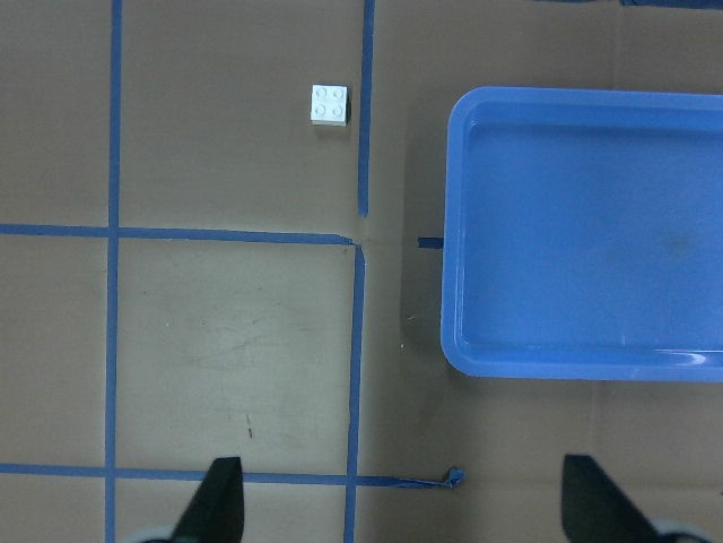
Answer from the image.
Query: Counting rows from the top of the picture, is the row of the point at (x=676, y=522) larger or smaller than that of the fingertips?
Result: larger
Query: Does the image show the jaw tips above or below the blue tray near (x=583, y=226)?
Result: below
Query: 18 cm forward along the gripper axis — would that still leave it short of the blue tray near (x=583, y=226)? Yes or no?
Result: yes
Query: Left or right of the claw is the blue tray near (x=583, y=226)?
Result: right
